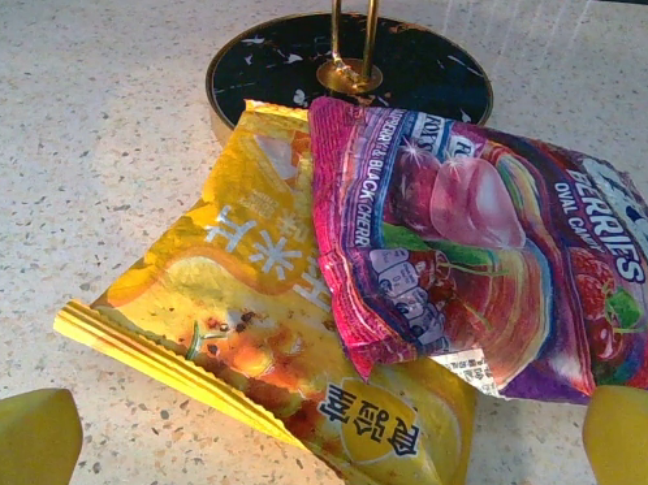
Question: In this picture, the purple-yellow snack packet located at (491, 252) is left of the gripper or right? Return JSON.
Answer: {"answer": "right"}

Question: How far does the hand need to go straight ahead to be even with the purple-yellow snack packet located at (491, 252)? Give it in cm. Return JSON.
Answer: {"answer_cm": 7}

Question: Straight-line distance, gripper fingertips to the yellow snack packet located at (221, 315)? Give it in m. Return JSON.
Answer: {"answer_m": 0.07}

